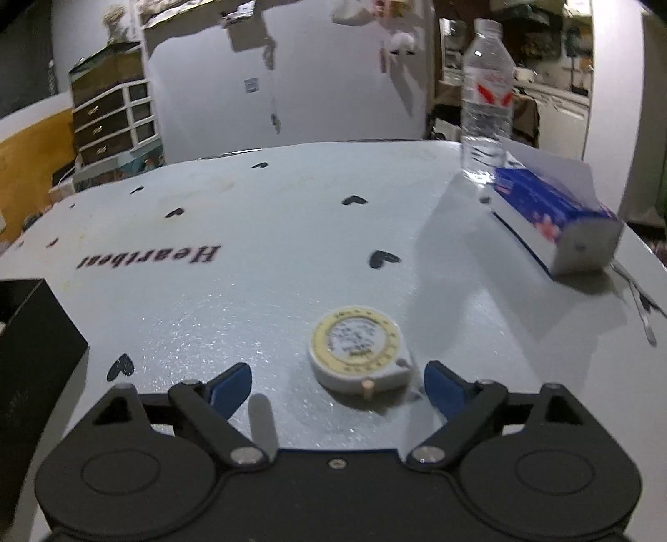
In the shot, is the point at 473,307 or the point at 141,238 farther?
the point at 141,238

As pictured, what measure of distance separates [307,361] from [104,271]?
27.3 centimetres

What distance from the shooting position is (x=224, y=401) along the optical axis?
10.4cm

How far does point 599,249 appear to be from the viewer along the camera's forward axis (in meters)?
0.195

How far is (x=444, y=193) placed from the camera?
0.341m

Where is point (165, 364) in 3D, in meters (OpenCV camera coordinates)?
(-0.115, 0.050, 0.176)

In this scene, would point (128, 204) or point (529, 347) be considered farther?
point (128, 204)

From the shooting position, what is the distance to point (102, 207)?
45.2 cm

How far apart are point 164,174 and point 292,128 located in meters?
0.730

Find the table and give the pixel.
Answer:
(259, 300)

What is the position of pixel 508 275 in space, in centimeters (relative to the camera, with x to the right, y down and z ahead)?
(13.3, -1.1, 22.0)

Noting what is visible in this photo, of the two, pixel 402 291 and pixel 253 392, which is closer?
pixel 253 392

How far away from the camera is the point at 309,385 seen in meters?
0.162

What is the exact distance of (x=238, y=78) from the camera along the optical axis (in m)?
0.969

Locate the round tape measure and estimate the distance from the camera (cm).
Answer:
[360, 355], 15.6 cm

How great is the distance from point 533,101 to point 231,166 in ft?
3.558

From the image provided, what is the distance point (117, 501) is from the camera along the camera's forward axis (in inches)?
1.33

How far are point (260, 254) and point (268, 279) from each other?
3.8 cm

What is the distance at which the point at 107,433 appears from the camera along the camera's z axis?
0.169ft
